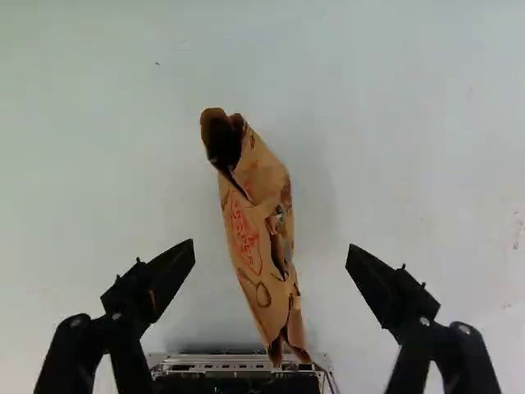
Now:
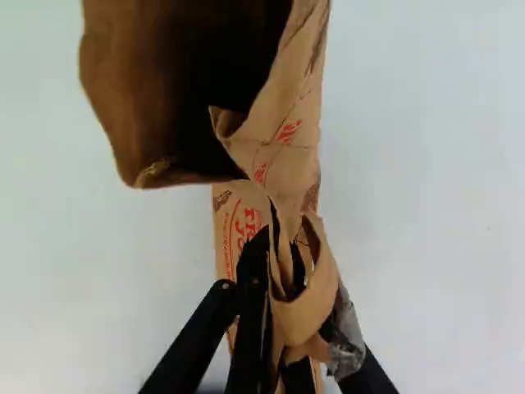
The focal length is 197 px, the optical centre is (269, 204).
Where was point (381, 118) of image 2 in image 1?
[339, 144]
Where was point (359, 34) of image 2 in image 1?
[322, 93]
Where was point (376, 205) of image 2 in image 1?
[339, 202]
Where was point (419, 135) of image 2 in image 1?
[366, 155]
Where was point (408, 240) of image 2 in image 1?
[365, 228]
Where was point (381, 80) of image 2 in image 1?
[337, 121]
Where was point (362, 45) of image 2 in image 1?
[324, 99]
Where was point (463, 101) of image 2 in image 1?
[394, 132]
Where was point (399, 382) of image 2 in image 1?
[369, 344]
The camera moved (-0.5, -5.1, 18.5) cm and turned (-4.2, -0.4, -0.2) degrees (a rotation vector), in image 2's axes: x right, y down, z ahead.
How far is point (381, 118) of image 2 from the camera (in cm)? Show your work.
In image 1: (339, 144)
Lens distortion: small
Without the rotation = (339, 144) rotated by (4.2, 0.4, 0.2) degrees = (343, 128)
Parallax in x = 343 - 381 = -38 px
Pixels from centre = 343 - 269 = 74 px
Depth = (focal length * move right - pixels from centre * move ahead) / parallax = (197 * (-0.5) - 74 * 18.5) / (-38) = (-98.5 - 1369) / (-38) = -1467.5 / (-38) = 38.6 cm
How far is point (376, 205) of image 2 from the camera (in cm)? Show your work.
In image 1: (339, 202)
Lens distortion: small
Without the rotation = (339, 202) rotated by (4.2, 0.4, 0.2) degrees = (341, 188)
Parallax in x = 341 - 376 = -35 px
Pixels from centre = 341 - 269 = 72 px
Depth = (focal length * move right - pixels from centre * move ahead) / parallax = (197 * (-0.5) - 72 * 18.5) / (-35) = (-98.5 - 1332) / (-35) = -1430.5 / (-35) = 40.9 cm
